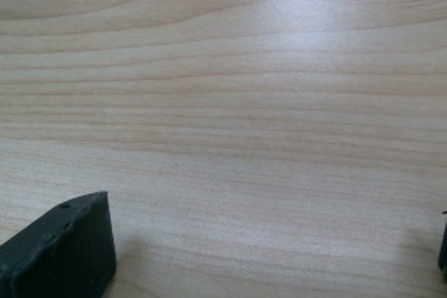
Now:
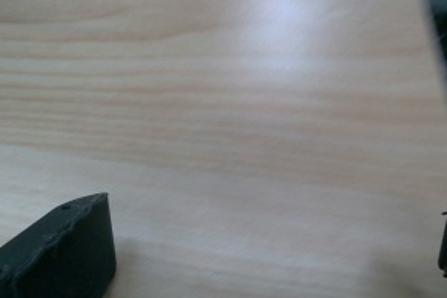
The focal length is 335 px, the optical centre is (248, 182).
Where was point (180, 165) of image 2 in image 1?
[200, 152]
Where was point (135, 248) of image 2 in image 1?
[157, 238]
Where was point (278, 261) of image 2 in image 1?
[305, 249]
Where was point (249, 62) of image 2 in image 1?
[269, 40]
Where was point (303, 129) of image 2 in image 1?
[328, 109]
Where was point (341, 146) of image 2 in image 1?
[370, 125]
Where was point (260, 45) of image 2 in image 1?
[280, 21]
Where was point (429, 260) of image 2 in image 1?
out of view
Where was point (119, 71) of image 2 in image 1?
[136, 59]
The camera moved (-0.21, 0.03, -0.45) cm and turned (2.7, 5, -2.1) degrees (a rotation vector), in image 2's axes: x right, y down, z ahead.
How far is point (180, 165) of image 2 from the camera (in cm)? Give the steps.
Same point in image 1: (200, 152)
Lens distortion: small
Corrected for the turn = (200, 152) rotated by (-2.7, -5, 2.1) degrees = (171, 165)
Disparity in x = 171 − 180 = -9 px, too small to triangulate
Estimated depth ≈ 12.0 cm
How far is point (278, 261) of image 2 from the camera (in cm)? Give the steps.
Same point in image 1: (305, 249)
Lens distortion: small
Corrected for the turn = (305, 249) rotated by (-2.7, -5, 2.1) degrees = (273, 266)
Disparity in x = 273 − 278 = -5 px, too small to triangulate
Estimated depth ≈ 10.7 cm
